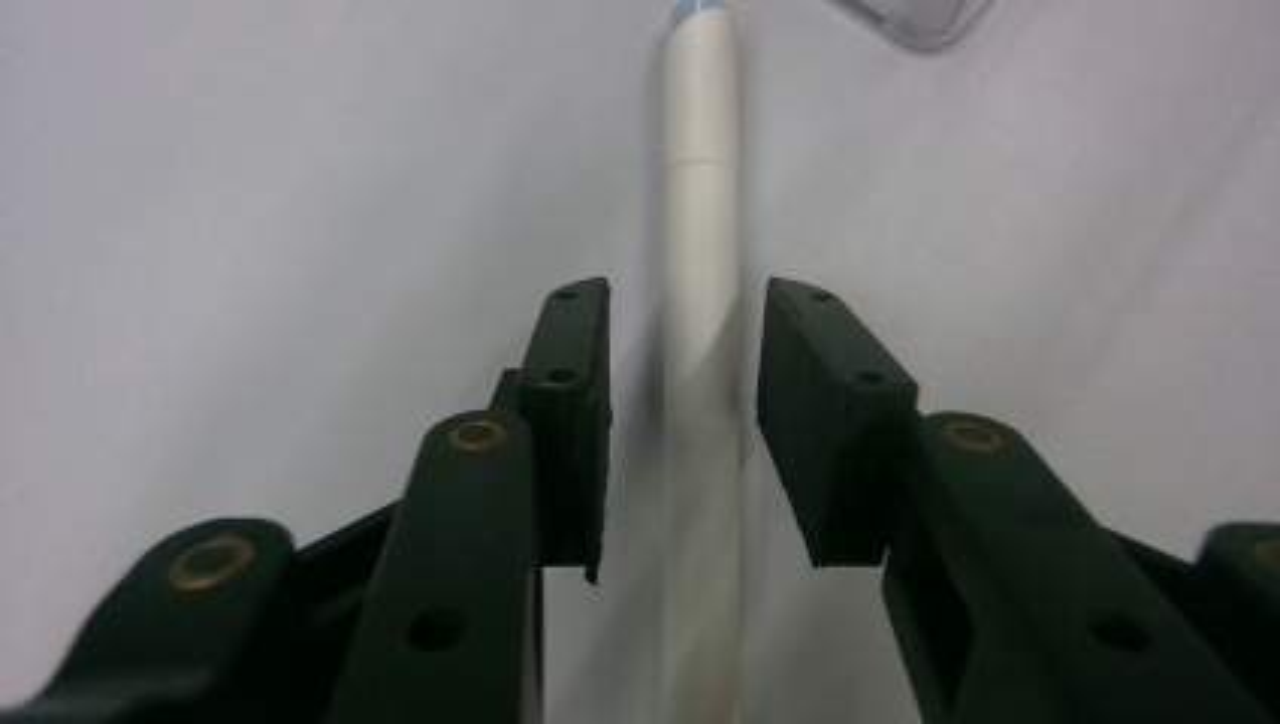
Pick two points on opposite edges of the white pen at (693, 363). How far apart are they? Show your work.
Real span ≈ 1.2 cm
Endpoints: (665, 363), (741, 363)
Span in pixels = 741 - 665 = 76 px
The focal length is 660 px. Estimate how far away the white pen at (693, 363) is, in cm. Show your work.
Depth = focal length × real span / span in pixels = 660 × 1.2 / 76 = 10.4 cm
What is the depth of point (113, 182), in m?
0.133
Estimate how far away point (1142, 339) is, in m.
0.113
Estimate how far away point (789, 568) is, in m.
0.118
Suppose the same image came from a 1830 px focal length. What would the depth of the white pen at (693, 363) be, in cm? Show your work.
Depth = focal length × real span / span in pixels = 1830 × 1.2 / 76 = 28.9 cm
